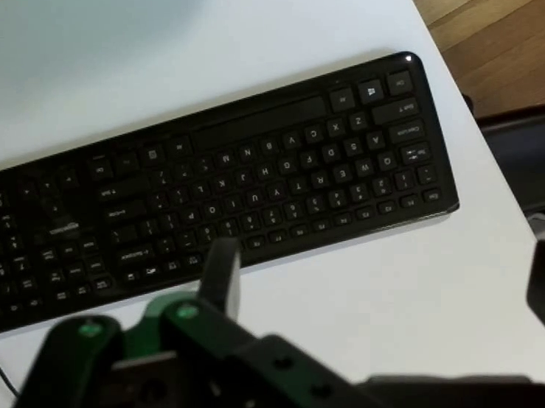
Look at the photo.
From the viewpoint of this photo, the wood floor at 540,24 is 113.4 centimetres away.
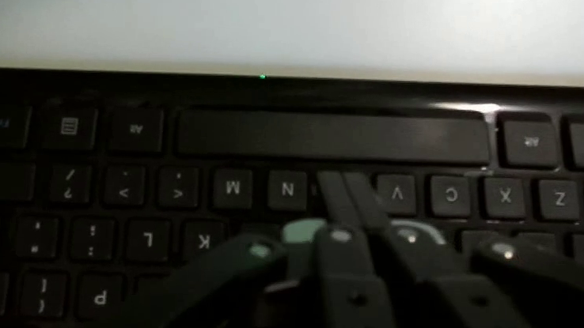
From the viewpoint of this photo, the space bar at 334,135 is 21.0 centimetres away.
